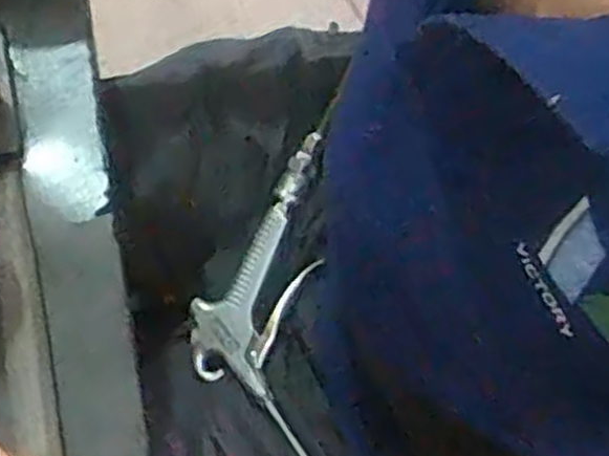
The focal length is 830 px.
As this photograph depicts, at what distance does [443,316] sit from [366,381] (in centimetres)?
6.4

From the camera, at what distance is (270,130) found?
1.873 feet

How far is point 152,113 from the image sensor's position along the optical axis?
0.575m

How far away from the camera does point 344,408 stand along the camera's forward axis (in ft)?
1.730

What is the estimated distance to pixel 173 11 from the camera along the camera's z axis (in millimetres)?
1215

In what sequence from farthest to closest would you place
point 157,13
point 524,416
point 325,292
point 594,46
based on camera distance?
point 157,13 → point 325,292 → point 524,416 → point 594,46

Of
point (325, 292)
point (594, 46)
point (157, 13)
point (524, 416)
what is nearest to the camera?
point (594, 46)

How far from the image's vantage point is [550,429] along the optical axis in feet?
1.480

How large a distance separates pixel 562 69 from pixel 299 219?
1.207ft

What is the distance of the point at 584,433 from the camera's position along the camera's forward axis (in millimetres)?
440

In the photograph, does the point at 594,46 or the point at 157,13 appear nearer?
the point at 594,46

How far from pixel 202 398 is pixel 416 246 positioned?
179mm

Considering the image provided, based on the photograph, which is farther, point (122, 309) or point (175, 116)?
point (175, 116)

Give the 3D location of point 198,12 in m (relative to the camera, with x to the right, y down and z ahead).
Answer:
(-0.156, -0.317, 1.226)

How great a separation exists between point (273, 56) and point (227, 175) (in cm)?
10.1

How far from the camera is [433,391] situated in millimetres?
503

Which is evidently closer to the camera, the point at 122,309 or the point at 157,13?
the point at 122,309

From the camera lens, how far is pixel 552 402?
459 mm

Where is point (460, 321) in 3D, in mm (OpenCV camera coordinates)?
(94, 56, 506)

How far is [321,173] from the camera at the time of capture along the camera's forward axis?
0.565 m

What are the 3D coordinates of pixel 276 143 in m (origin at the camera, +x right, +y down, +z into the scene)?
(-0.019, -0.058, 0.570)

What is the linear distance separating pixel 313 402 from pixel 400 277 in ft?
0.321

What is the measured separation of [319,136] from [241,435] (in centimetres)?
20.8
